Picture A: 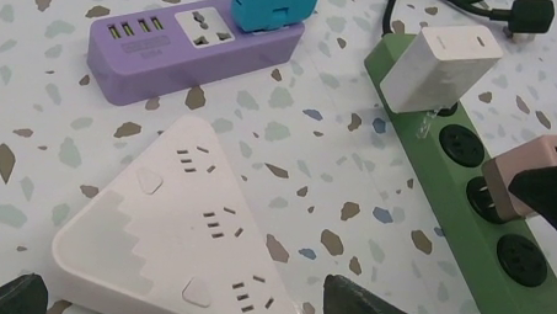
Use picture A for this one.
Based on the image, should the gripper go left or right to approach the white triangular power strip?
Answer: left
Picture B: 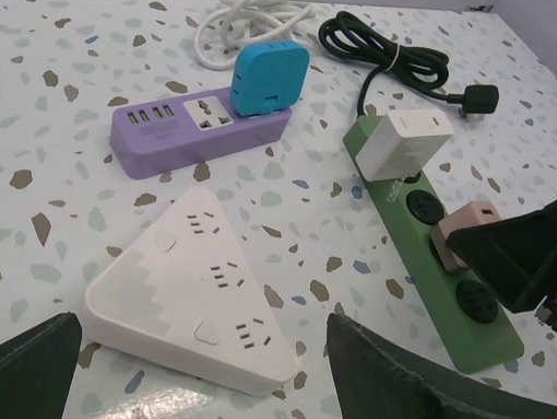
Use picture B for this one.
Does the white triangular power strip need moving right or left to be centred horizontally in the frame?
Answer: right
